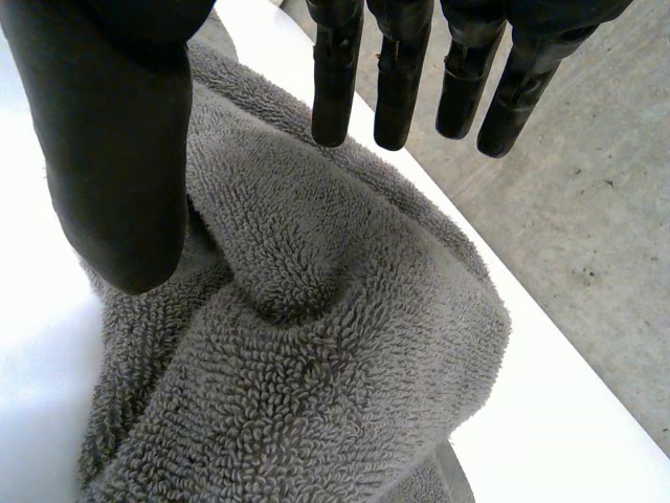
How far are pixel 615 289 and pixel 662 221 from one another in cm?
9.5

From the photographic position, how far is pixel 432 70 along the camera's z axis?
66.6 centimetres

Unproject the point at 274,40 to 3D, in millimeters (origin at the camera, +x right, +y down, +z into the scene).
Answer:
(-91, -335, 661)

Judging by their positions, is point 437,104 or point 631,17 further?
point 437,104

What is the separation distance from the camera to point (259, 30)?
645 mm

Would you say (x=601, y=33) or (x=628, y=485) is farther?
(x=601, y=33)

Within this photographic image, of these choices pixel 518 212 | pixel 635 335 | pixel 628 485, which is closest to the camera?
pixel 628 485

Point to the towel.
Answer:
(314, 347)

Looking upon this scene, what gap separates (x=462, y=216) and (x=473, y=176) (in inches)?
2.47

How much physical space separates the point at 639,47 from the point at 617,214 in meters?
0.20

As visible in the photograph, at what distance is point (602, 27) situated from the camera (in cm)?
52.1

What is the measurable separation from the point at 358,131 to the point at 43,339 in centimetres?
51.1

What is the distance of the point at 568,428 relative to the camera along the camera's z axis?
1.271 feet

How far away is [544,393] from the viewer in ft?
1.32

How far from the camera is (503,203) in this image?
59.8cm

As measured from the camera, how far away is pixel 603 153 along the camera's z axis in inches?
20.47

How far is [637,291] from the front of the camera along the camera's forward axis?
1.634 ft

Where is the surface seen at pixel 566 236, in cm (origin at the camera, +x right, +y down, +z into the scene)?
(31.4, -1.6, 54.6)
